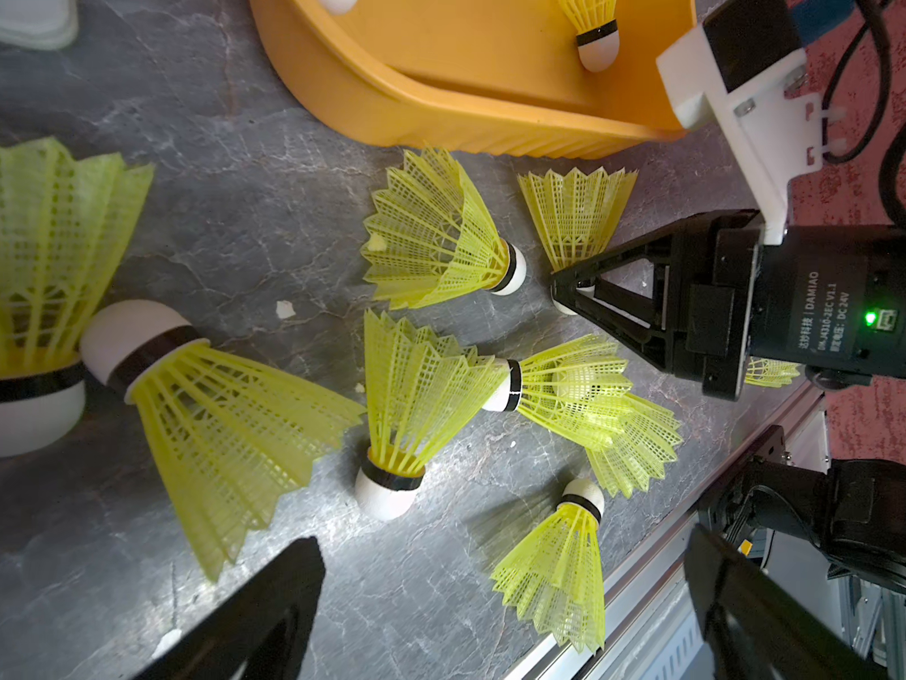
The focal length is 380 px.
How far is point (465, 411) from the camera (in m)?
0.157
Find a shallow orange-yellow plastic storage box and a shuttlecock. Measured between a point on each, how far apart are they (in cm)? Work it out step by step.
Shallow orange-yellow plastic storage box: pixel (455, 74), depth: about 20.1 cm
Shuttlecock: pixel (55, 208), depth: about 8.8 cm
Difference across the image: about 12.8 cm
Depth difference = 20.1 - 8.8 = 11.3 cm
Distance = sqrt(difference across the image^2 + depth difference^2) = sqrt(12.8^2 + 11.3^2) = 17.1 cm
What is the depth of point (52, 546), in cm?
11.7
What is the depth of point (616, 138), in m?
0.194
